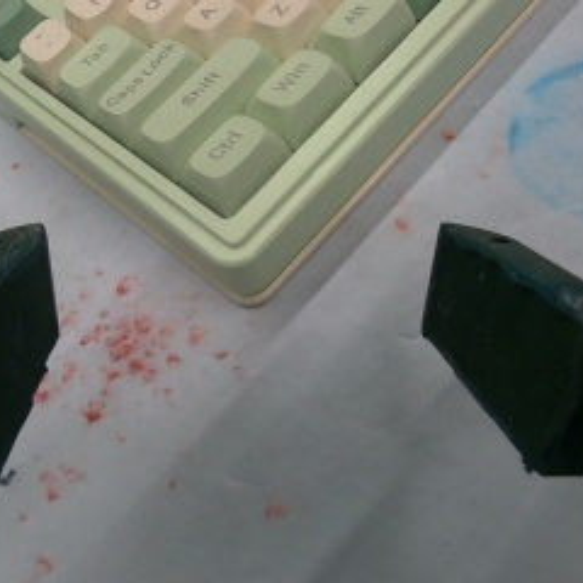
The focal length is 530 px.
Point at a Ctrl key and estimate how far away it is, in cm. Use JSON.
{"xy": [244, 151], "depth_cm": 12.0}
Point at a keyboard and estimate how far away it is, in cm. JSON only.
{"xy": [229, 112], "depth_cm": 13.1}
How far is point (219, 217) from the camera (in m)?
0.12
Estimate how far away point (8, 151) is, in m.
0.20
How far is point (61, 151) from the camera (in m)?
0.17
